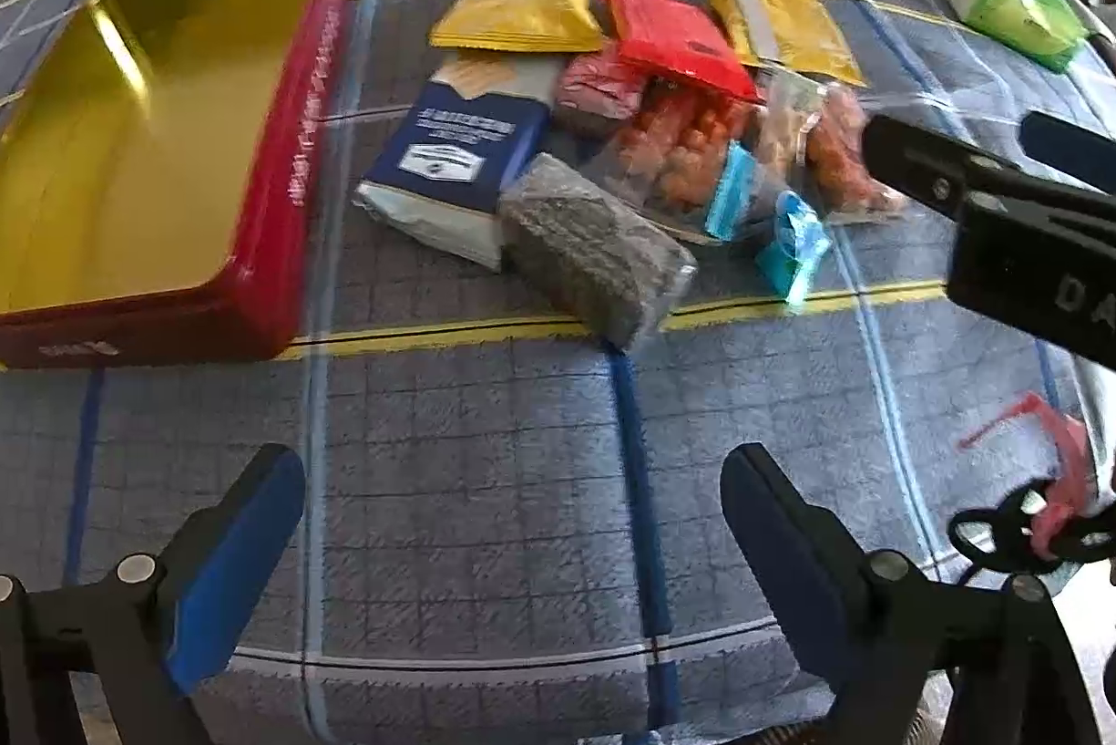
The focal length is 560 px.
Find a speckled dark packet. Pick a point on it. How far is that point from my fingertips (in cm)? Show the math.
Where the fingertips would meet: pixel (512, 441), depth ≈ 13.1 cm
Speckled dark packet: pixel (573, 240), depth ≈ 16.6 cm
Forward = object depth − fingertip depth = 16.6 − 13.1 = 3.5 cm
Right of the fingertips ≈ 1.8 cm
Down from the fingertips ≈ -5.1 cm
Total distance = √(forward² + right² + down²) = √(3.5² + 1.8² + (-5.1)²) = 6.4 cm
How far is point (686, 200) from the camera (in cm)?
19.1
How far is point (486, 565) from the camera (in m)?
0.15
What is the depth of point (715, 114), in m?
0.21
